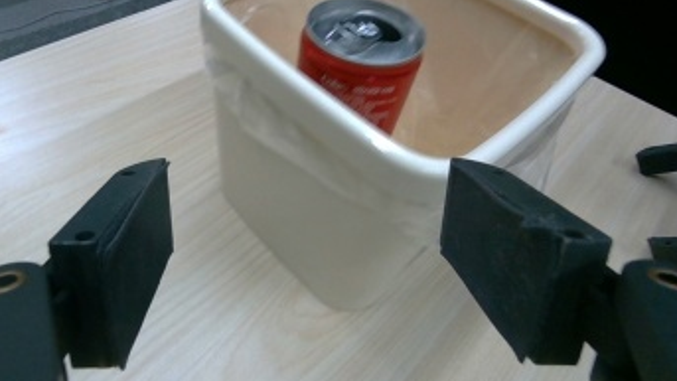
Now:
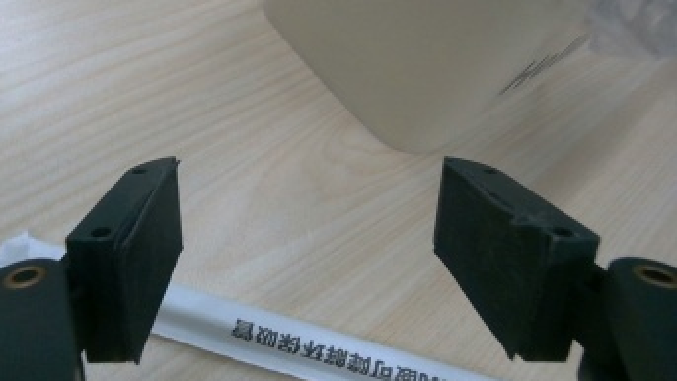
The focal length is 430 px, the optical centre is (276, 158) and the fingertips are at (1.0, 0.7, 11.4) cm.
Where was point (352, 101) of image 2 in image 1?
[298, 273]
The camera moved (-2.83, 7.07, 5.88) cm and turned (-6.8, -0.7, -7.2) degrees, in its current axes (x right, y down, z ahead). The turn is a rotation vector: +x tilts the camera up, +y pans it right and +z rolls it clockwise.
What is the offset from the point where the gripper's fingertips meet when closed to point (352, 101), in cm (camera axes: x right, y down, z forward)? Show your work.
Match in image 1: (298, 273)
Lens distortion: small
With the camera's turn undone = (298, 273) rotated by (6.8, 0.7, 7.2) degrees = (292, 222)
Disparity in y = 222 - 101 = 121 px
Pixels from centre = 222 - 158 = 64 px
Depth = (focal length * move down - pixels from centre * move ahead) / disparity = (430 * 7.07 - 64 * 5.88) / 121 = (3040.1 - 376.32) / 121 = 2663.78 / 121 = 22.0 cm
Right of the camera = (x - centre x) * depth / focal length = (352 - 276) * 22.0 / 430 = 3.9 cm
Down from the camera = (y - centre y) * depth / focal length = (101 - 158) * 22.0 / 430 = -2.9 cm
From the fingertips = (right, down, depth) - fingertips = (3.9, -2.9, 22.0) - (1.0, 0.7, 11.4) = (2.9, -3.6, 10.6) cm
Would the fingertips close on that exact spot? no
